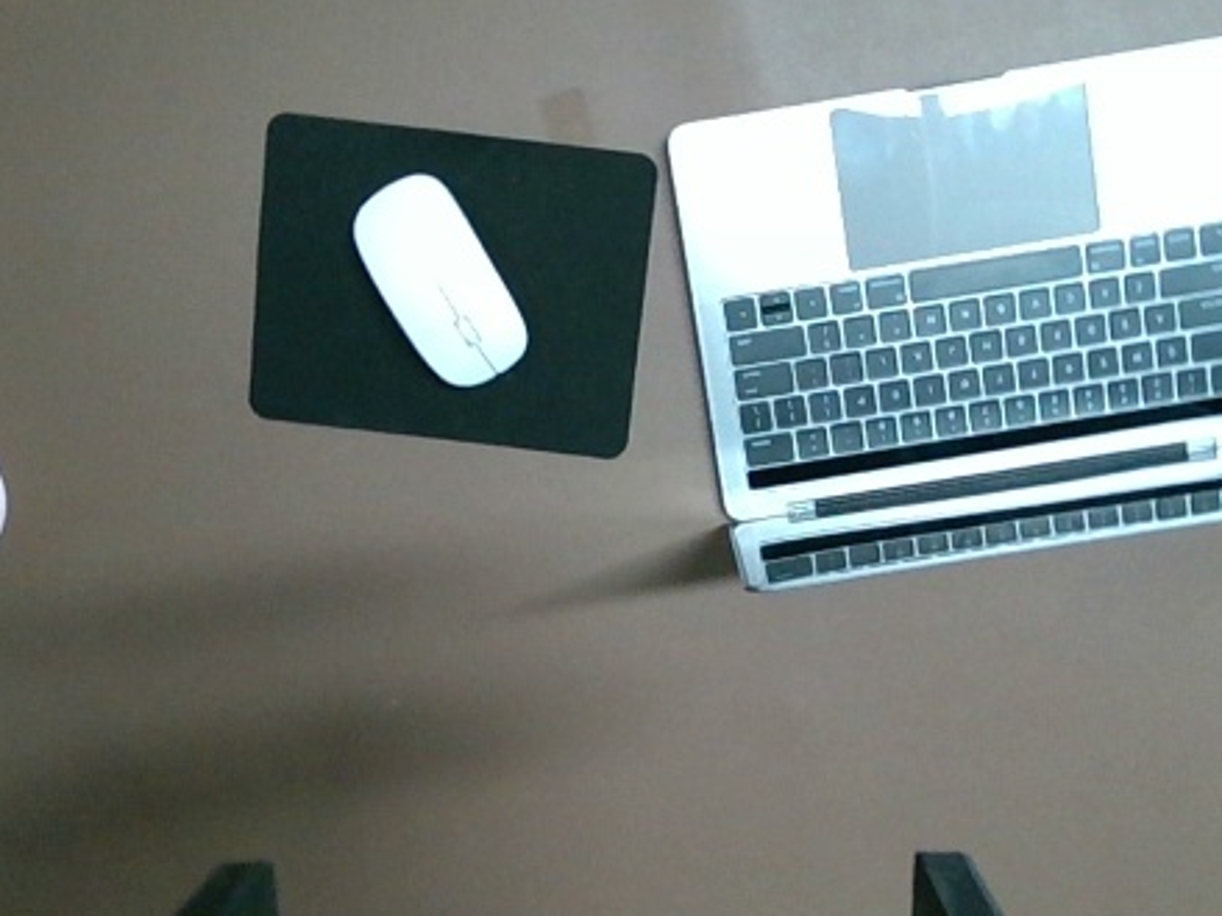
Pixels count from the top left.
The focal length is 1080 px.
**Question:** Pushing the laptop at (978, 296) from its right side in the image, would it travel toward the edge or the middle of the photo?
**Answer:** the middle

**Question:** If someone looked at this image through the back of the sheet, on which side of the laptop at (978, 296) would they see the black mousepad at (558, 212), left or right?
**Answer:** right

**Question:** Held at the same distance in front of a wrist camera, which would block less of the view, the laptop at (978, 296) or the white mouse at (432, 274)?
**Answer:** the white mouse

